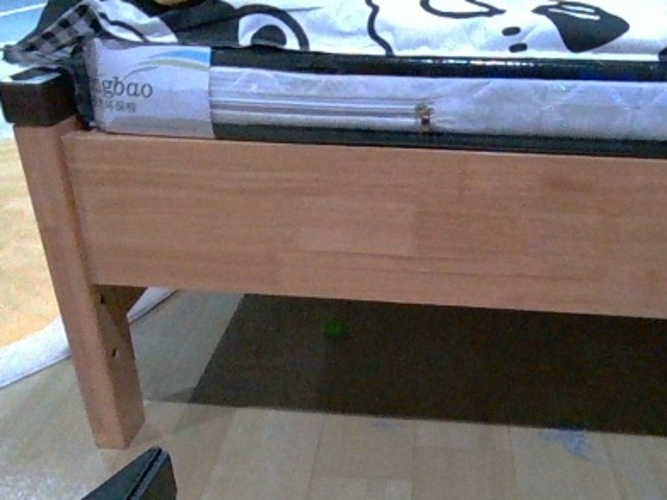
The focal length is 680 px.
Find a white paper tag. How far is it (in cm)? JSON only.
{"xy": [149, 87], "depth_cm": 64.1}
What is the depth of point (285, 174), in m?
0.685
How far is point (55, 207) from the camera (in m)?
0.706
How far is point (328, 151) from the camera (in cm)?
66.7
